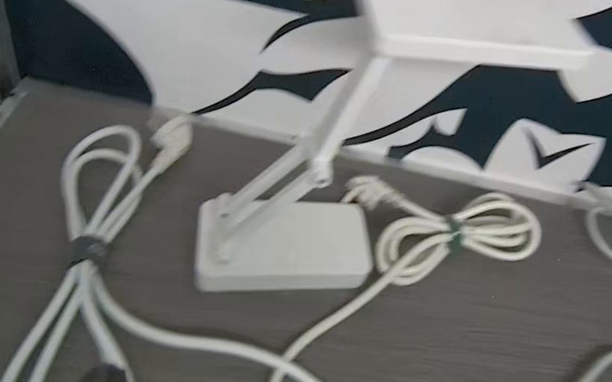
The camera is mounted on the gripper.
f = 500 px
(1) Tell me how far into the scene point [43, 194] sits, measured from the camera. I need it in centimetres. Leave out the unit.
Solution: 44.0
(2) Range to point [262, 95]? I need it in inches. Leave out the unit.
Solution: 20.8
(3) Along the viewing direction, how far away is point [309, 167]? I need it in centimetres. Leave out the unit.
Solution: 35.7
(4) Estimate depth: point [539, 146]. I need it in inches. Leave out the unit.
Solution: 22.0
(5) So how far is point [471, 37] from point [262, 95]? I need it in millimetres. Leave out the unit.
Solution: 300
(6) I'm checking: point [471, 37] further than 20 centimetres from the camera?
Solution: yes
